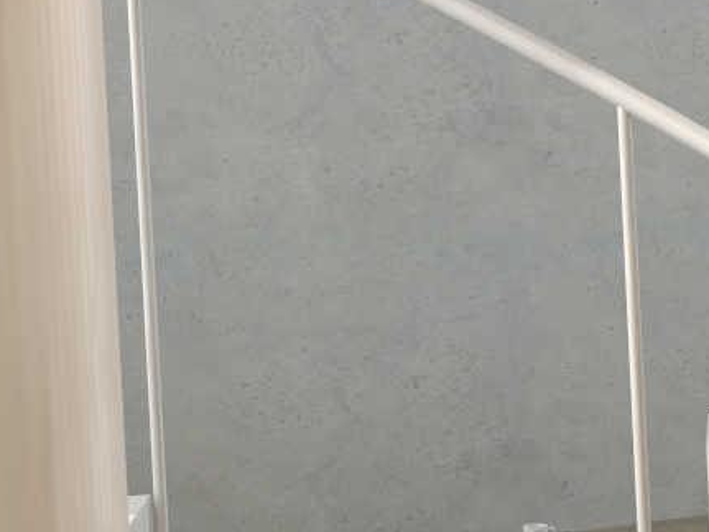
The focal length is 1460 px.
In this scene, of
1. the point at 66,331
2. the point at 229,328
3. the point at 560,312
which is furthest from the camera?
the point at 560,312

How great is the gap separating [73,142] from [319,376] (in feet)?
17.6

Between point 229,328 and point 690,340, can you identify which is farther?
point 690,340

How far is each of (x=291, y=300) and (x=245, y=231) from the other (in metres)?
0.35

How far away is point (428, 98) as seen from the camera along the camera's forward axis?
6.41 meters

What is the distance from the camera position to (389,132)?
6.36 metres

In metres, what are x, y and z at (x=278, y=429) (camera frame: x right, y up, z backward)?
(-0.31, -0.69, -6.22)

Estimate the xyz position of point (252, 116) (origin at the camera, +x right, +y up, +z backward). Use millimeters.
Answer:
(-419, 626, -6204)

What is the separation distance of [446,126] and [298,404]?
137 centimetres

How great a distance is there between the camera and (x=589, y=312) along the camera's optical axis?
660 cm

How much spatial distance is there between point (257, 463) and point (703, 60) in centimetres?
278

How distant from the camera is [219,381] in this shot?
616 cm

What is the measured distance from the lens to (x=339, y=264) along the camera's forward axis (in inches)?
248

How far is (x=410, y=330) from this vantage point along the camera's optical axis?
638 cm

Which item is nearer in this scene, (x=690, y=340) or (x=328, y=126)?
(x=328, y=126)

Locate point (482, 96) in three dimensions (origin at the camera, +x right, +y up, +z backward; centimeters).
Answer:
(57, 75, -647)

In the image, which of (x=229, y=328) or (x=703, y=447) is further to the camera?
(x=703, y=447)

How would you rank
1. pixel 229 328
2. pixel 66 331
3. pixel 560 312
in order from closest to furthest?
pixel 66 331, pixel 229 328, pixel 560 312

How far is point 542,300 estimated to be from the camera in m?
6.55

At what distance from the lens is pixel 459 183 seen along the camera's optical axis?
21.1 feet

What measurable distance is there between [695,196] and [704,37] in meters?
0.76

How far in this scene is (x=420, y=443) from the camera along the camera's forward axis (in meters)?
6.39

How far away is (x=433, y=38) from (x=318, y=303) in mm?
1269
